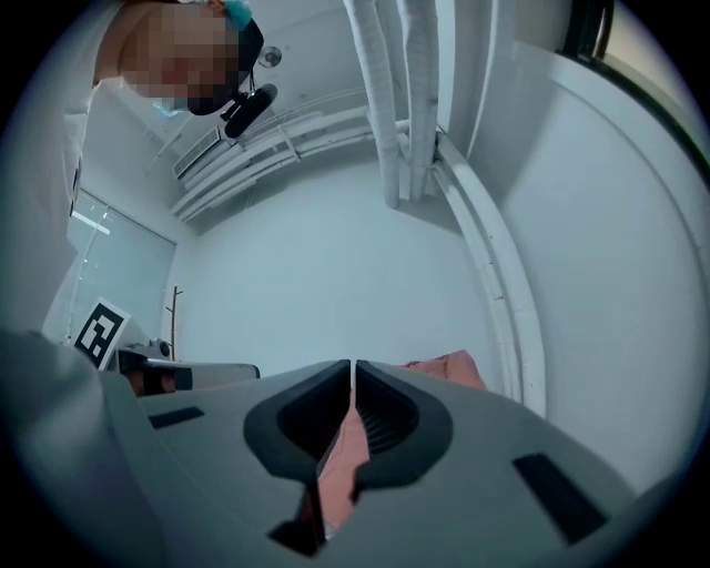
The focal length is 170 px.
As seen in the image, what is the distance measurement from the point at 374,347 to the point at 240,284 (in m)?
1.336

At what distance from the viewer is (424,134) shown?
689 mm

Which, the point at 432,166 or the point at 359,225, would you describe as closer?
the point at 432,166

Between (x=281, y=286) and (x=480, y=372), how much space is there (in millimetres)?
1517

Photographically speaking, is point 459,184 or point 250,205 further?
point 250,205

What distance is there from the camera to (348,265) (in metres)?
1.200

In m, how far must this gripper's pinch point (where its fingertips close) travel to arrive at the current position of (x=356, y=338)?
0.981

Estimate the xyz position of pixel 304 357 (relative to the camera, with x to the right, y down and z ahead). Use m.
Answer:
(-0.348, 0.537, 1.067)

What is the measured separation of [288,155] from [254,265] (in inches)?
44.40

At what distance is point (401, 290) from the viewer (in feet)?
3.479

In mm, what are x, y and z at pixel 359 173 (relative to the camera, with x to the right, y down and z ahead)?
(49, -1043, 1481)

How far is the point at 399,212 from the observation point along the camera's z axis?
4.069ft

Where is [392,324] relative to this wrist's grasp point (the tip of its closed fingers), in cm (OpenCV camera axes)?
(23.8, 22.5, 90.3)

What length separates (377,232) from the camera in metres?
1.230

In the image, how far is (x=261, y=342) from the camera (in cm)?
117.9

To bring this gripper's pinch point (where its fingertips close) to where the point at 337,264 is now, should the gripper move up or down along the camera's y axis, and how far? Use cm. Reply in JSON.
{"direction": "up", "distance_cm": 16.7}

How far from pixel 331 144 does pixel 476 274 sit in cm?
165.4

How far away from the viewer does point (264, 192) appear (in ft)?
5.867

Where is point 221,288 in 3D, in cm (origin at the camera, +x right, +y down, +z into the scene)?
(-138.8, 9.4, 147.0)

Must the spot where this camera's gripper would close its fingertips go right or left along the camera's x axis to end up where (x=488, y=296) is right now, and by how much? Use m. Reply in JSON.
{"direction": "right", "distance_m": 0.616}

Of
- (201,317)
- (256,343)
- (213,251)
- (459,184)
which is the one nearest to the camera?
(459,184)

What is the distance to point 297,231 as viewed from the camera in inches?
56.06

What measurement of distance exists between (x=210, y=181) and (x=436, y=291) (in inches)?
100.09

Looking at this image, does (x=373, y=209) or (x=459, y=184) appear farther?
(x=373, y=209)

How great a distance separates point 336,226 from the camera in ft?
4.378

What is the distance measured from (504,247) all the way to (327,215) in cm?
127.7

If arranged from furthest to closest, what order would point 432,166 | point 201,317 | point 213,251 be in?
point 213,251
point 201,317
point 432,166
